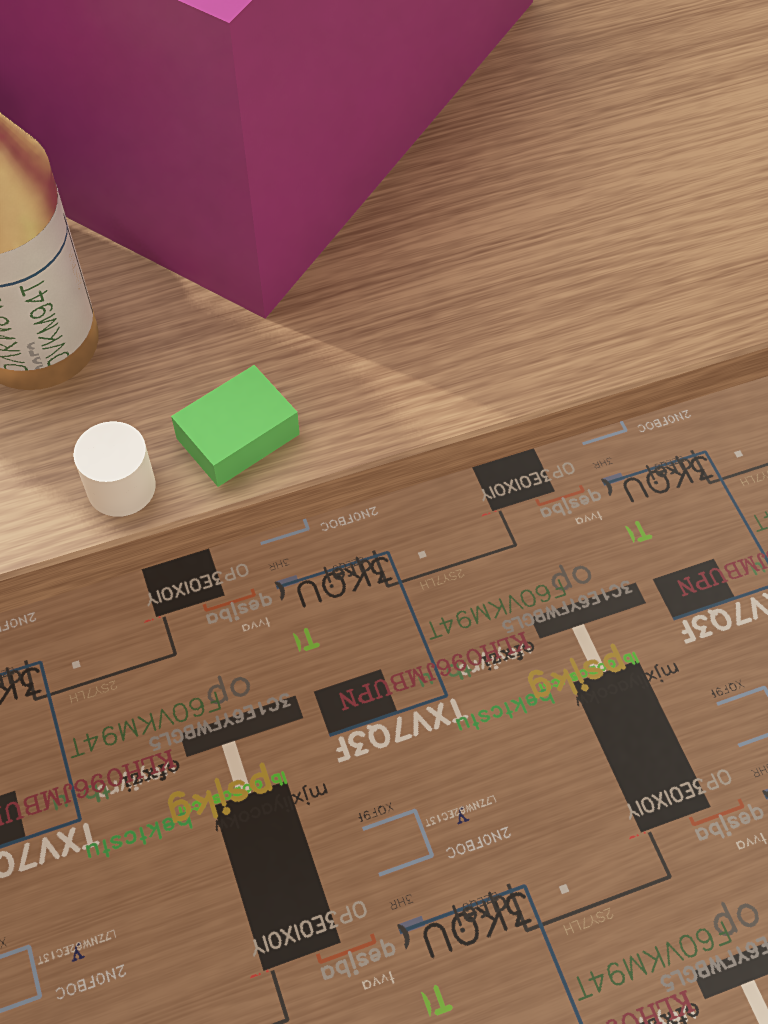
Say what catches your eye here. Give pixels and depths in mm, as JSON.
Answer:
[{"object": "cap", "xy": [115, 468], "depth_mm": 553}]

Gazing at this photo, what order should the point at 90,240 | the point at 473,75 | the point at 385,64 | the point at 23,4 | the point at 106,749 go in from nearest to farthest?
the point at 23,4 < the point at 385,64 < the point at 90,240 < the point at 473,75 < the point at 106,749

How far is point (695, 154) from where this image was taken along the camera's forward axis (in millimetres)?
682

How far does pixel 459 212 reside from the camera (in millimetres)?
662

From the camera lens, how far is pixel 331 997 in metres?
1.223

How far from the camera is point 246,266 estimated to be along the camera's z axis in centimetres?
60.2

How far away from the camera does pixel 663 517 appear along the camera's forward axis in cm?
147.6

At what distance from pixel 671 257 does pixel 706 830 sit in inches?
31.59

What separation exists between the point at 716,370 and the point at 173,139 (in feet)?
0.876

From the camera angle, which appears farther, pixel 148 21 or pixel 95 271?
pixel 95 271

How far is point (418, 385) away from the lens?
61.0cm

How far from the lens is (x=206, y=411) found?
58.1cm

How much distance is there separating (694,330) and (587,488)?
2.872 ft

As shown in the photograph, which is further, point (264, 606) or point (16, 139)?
point (264, 606)

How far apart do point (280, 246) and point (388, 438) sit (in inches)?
3.97

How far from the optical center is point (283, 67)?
0.531 metres

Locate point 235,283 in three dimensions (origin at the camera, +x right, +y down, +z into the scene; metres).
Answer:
(-0.069, -0.106, 0.619)

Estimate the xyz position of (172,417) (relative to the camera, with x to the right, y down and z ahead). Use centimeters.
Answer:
(-9.1, -4.1, 57.9)
